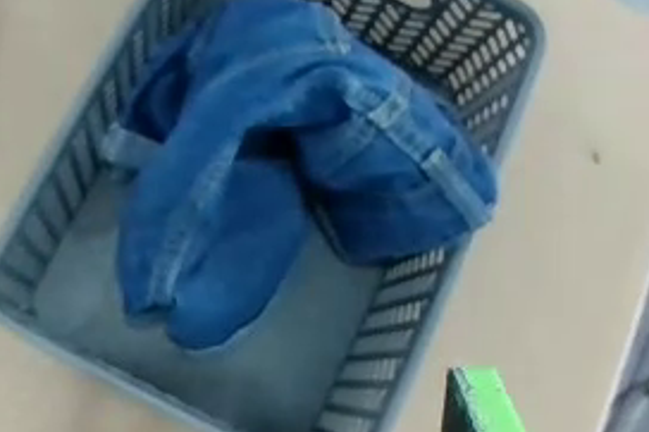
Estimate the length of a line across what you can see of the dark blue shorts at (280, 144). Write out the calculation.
True size: about 17.5 cm
Edges: (118, 214), (423, 83)
Size in the image = sqrt((423 - 118)^2 + (214 - 83)^2) = 332 px
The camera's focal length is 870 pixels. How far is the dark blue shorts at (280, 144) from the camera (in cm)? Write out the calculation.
Depth = focal length * true size / size in the image = 870 * 17.5 / 332 = 45.9 cm
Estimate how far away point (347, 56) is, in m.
0.416
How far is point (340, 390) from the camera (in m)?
0.536
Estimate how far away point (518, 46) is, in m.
0.513
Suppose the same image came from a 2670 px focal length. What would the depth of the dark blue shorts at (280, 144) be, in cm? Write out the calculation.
Depth = focal length * true size / size in the image = 2670 * 17.5 / 332 = 140.7 cm
